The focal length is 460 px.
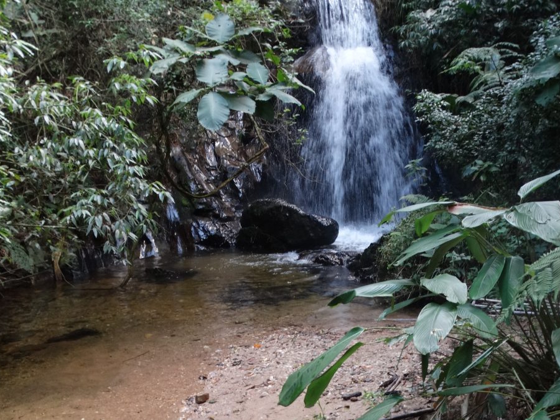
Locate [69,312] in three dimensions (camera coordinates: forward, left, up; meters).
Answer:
(5.36, 2.42, -1.17)

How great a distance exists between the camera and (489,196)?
17.7ft

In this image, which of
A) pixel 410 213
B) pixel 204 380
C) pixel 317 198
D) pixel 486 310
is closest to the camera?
pixel 486 310

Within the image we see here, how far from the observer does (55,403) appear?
3243mm

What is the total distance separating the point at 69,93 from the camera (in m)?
5.65

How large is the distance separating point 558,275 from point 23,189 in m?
5.00

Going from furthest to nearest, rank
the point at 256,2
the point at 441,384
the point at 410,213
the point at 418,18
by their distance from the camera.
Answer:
1. the point at 418,18
2. the point at 256,2
3. the point at 410,213
4. the point at 441,384

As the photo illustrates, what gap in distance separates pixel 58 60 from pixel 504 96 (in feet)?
17.9

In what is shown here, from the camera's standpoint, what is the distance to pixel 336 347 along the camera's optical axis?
1.59m

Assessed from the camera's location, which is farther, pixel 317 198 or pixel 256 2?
pixel 317 198

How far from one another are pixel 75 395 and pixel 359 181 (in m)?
8.13

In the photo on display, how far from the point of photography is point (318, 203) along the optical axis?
11.0 metres

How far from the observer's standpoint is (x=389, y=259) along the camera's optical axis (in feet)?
17.6

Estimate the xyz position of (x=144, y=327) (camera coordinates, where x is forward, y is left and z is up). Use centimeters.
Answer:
(472, 138, -120)

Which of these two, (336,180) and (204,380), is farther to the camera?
(336,180)

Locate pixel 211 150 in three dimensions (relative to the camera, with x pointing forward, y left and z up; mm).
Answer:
(11003, 1639, 1431)

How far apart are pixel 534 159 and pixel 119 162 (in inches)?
173

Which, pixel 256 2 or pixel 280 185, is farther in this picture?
pixel 280 185

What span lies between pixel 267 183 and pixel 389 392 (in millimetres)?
9274

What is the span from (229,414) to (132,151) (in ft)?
9.04

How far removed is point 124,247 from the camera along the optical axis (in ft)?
17.1

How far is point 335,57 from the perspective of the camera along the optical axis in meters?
11.4

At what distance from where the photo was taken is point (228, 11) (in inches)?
221
